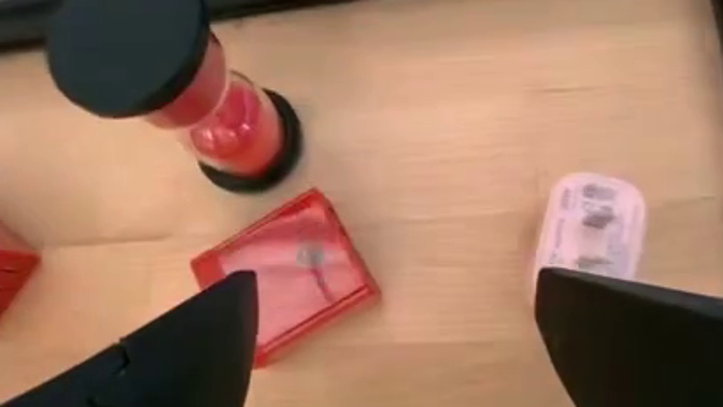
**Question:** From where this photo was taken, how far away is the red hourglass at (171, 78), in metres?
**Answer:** 0.144 m

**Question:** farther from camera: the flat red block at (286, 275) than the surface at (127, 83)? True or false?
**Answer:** true

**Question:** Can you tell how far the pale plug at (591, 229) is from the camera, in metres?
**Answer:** 0.176 m

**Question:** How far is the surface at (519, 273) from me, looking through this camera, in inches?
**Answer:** 8.4 in

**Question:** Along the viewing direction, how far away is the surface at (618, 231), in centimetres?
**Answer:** 17.4 cm

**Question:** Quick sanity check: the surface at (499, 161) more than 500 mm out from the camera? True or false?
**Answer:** false

